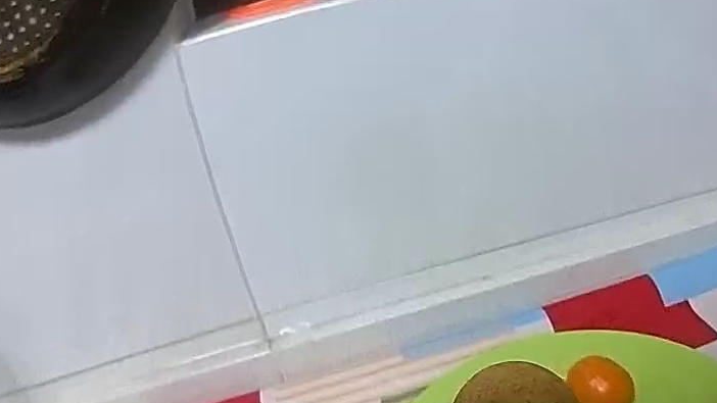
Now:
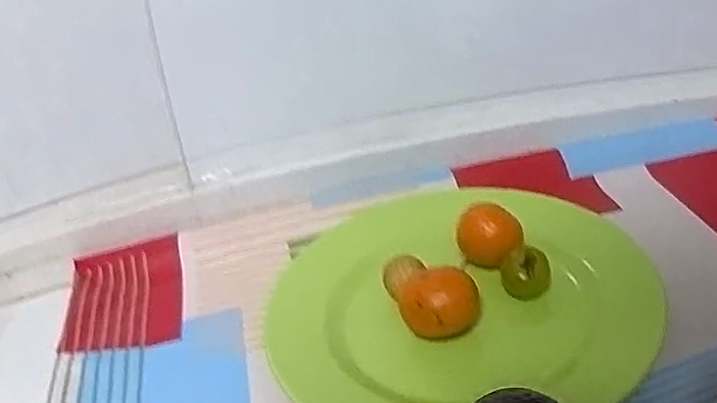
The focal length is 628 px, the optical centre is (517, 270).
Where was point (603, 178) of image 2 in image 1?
[697, 301]
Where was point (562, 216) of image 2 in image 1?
[662, 353]
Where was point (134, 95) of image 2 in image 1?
[199, 249]
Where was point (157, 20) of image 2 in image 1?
[218, 170]
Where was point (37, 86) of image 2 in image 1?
[90, 241]
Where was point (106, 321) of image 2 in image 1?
out of view
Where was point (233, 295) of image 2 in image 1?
out of view
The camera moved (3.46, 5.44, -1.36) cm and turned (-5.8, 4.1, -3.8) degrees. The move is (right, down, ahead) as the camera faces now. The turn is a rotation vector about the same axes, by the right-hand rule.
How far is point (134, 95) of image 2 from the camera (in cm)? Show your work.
In image 1: (199, 249)
Lens distortion: too large to triangulate
Depth ≈ 35.0 cm
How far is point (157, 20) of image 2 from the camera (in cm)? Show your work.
In image 1: (218, 170)
Lens distortion: too large to triangulate
Depth ≈ 33.0 cm
